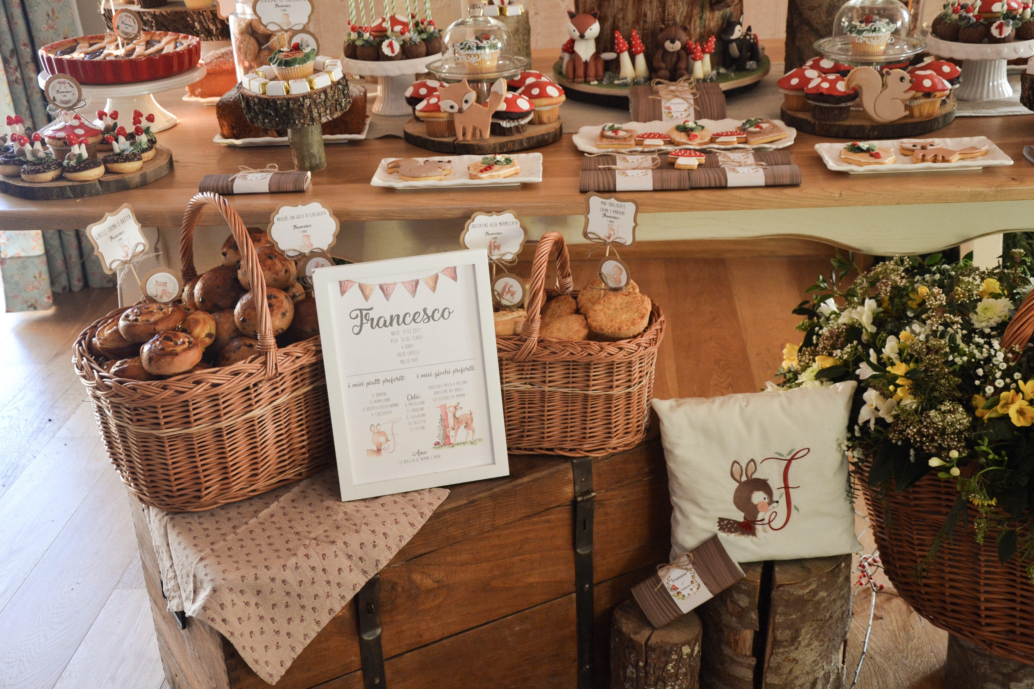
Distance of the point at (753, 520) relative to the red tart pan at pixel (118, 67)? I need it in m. 1.30
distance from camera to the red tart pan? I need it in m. 2.34
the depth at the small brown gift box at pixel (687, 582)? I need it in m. 1.83
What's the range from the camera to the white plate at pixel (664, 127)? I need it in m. 2.32
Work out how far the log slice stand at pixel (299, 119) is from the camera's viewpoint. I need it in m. 2.14
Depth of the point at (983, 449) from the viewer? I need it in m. 1.67
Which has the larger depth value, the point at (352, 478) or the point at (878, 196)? point at (878, 196)
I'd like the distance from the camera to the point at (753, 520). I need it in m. 1.83
